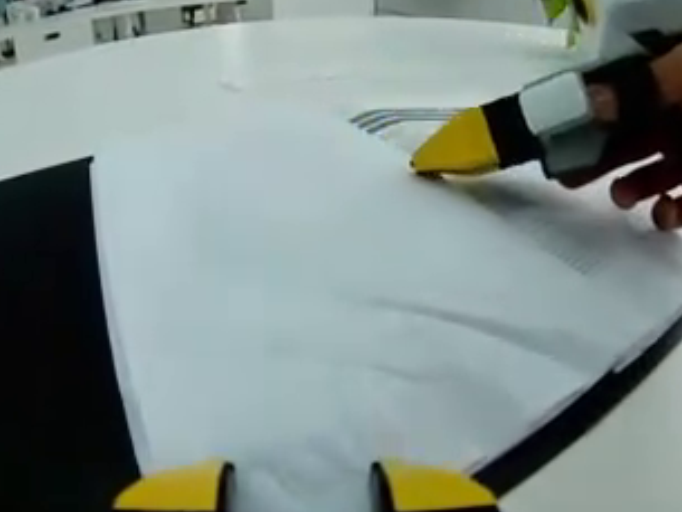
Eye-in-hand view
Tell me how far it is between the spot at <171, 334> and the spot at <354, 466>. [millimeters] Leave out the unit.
84
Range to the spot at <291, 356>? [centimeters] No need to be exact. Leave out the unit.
16
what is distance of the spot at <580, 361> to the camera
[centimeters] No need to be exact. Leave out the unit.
15
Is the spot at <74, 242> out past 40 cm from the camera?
No.
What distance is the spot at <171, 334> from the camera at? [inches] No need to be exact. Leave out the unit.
6
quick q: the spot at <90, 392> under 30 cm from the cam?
Yes.
